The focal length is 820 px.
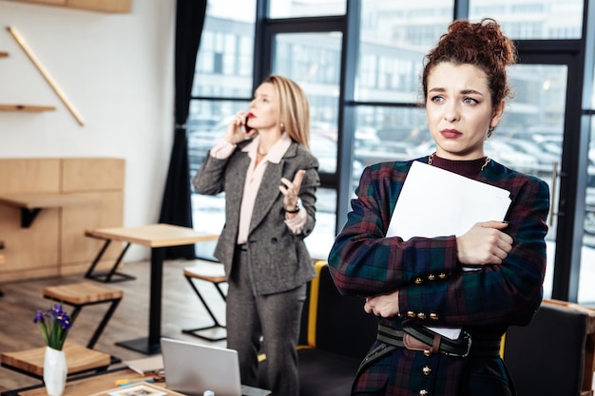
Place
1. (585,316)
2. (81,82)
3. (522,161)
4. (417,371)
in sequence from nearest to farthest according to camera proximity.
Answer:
(417,371)
(585,316)
(522,161)
(81,82)

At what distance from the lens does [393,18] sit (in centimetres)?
682

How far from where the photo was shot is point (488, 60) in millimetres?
1650

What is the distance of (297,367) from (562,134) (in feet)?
10.9

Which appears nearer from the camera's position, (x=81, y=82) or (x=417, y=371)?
(x=417, y=371)

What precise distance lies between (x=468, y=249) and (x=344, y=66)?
219 inches

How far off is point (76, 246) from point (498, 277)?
622cm

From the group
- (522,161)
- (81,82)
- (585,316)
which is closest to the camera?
(585,316)

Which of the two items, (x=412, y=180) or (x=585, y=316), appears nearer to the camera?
(x=412, y=180)

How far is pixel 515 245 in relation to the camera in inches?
63.3

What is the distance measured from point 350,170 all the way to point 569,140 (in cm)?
200

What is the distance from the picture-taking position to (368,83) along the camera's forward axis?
23.0 ft

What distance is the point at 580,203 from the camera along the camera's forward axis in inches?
230

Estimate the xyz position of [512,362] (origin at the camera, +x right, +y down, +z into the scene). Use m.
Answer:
(0.83, 0.63, 3.18)

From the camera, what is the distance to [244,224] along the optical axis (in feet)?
10.6

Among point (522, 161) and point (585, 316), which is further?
point (522, 161)

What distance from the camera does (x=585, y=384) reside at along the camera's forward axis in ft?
10.1

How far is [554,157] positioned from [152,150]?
157 inches

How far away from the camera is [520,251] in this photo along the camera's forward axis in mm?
1600

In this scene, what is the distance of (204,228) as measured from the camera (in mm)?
8469

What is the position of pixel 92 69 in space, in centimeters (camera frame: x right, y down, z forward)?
(-188, -118, 757)

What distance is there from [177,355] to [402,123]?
4.50 meters

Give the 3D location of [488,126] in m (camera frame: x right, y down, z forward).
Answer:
(0.38, -0.14, 1.66)
